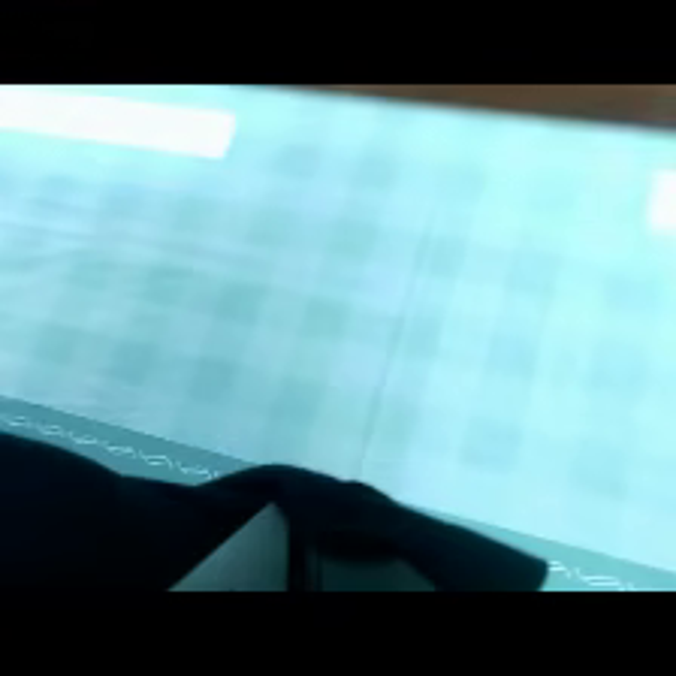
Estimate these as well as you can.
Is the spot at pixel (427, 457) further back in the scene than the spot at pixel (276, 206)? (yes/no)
No.
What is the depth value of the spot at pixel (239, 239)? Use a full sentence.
The camera sees the spot at pixel (239, 239) at a depth of 25.6 in.
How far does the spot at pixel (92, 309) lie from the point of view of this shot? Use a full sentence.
The spot at pixel (92, 309) sits 25.7 in from the camera.
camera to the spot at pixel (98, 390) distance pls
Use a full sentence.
From the lens, the spot at pixel (98, 390) is about 24.5 in away.
